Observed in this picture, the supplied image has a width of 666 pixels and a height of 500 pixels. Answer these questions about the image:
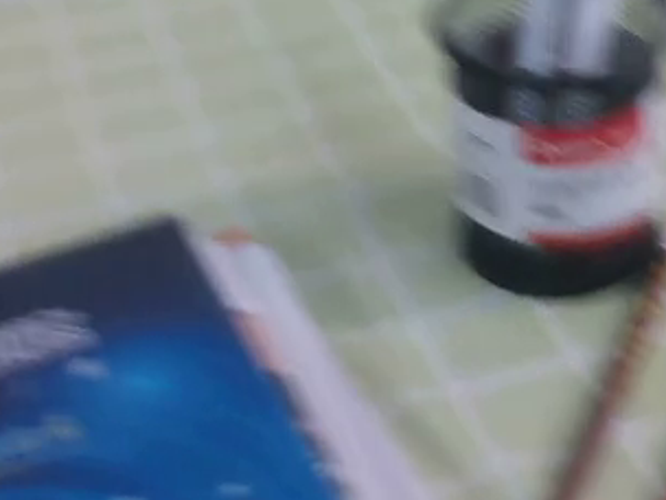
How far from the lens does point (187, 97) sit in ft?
2.052

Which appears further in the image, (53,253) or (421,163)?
(421,163)

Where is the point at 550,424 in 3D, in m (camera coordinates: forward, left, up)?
(0.447, -0.074, -0.059)

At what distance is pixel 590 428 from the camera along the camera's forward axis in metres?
0.442

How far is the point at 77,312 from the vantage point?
0.449 meters

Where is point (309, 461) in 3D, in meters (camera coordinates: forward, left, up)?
(0.390, 0.006, -0.061)

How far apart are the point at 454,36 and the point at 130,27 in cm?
26.0

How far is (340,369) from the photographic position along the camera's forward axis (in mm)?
477

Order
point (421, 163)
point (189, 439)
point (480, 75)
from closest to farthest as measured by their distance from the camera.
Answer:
point (189, 439), point (480, 75), point (421, 163)

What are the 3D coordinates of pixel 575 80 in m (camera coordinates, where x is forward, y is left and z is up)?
(0.440, -0.081, 0.057)

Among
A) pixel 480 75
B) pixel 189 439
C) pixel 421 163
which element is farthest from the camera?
pixel 421 163

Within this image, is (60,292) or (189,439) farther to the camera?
(60,292)

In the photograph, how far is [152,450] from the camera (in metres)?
0.400

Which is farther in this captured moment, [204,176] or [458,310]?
[204,176]

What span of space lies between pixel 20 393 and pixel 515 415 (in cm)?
16.2

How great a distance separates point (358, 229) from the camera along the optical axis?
21.22 inches

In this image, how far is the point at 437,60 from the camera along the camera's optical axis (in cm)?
63.0

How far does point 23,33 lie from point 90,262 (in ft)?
0.835

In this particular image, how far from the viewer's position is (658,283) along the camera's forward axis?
1.609ft

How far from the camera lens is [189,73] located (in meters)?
0.640

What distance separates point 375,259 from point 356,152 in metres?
0.074

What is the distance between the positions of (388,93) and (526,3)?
13.0 centimetres
